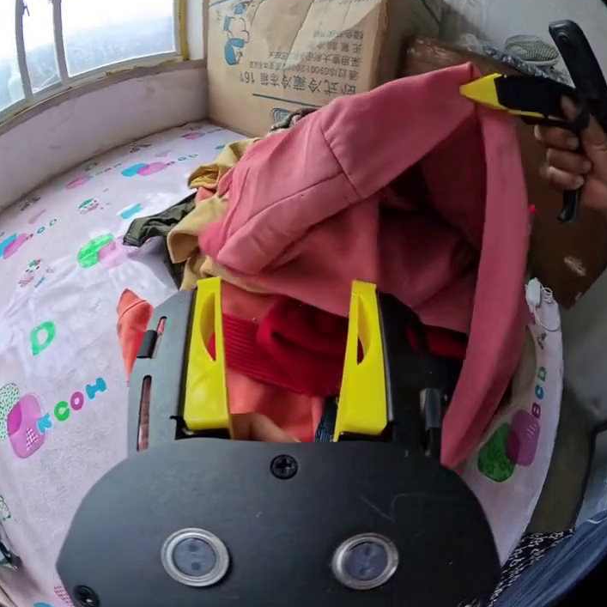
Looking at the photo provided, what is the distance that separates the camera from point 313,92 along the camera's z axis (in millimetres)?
668

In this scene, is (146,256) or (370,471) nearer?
(370,471)

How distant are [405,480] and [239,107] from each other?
140.5cm

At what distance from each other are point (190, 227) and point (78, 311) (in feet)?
1.332

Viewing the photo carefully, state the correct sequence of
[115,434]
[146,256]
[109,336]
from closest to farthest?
[115,434] < [109,336] < [146,256]

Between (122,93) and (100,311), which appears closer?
(100,311)

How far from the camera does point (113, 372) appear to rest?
1.183 ft

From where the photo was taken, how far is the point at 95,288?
450 millimetres

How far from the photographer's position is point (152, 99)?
0.872m

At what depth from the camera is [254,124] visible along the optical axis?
3.085ft

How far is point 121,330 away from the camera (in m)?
0.381

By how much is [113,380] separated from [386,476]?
0.493 m

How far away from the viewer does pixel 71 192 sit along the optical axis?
0.667 metres

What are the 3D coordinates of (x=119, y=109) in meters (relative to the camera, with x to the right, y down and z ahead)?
(-0.975, -1.047, 0.778)

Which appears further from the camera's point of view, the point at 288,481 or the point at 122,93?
the point at 122,93

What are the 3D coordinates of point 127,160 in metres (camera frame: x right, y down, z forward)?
(-0.847, -0.689, 0.837)

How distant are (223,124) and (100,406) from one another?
1.477 m

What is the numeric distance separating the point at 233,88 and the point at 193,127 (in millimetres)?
392

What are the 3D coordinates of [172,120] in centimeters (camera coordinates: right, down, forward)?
(-78.1, -111.5, 105.7)

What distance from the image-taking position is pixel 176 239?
1.005ft

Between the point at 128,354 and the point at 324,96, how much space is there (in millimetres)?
969

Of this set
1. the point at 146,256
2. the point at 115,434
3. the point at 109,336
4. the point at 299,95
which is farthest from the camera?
the point at 299,95

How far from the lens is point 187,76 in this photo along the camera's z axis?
0.908m
